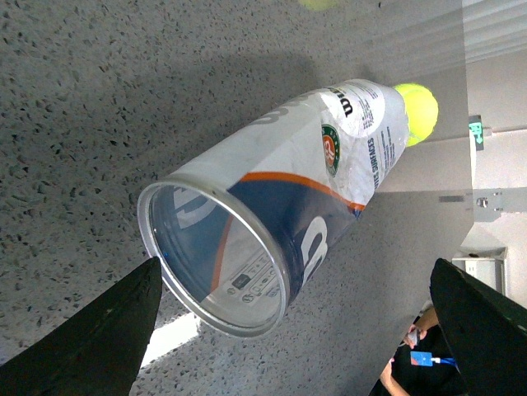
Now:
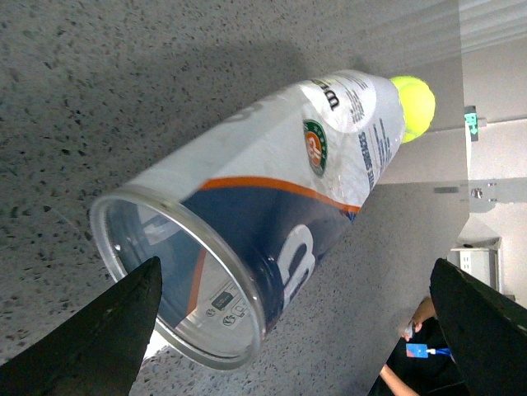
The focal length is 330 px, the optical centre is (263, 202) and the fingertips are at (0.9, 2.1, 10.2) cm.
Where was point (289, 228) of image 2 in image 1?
[310, 218]
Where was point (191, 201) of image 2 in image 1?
[235, 190]
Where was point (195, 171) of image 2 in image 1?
[236, 165]
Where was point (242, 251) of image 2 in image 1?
[275, 233]
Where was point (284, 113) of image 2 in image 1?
[307, 118]
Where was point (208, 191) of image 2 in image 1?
[248, 182]
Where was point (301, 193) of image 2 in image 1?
[319, 189]
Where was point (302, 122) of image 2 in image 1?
[321, 126]
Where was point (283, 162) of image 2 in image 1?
[305, 161]
